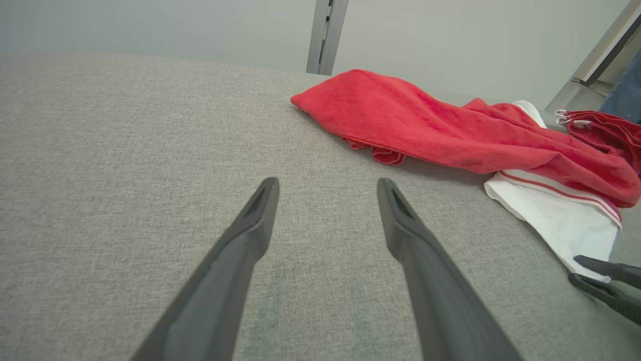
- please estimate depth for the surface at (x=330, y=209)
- roughly 184 mm
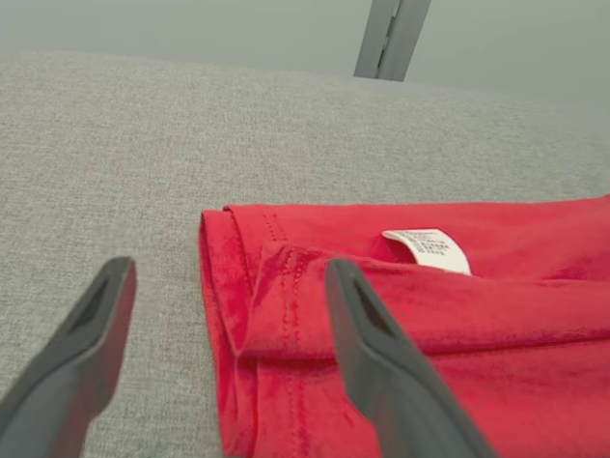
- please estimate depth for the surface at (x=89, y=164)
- roughly 234 mm
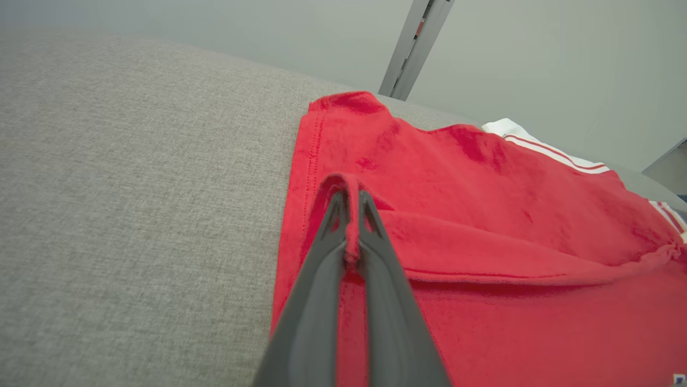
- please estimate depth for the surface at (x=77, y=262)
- roughly 105 mm
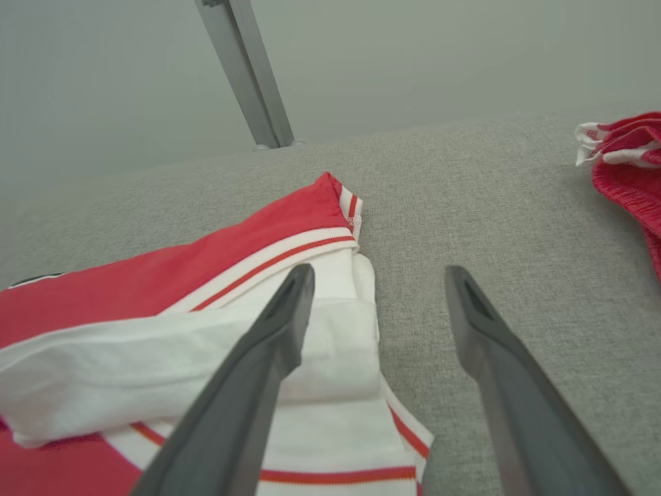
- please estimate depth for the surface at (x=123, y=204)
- roughly 314 mm
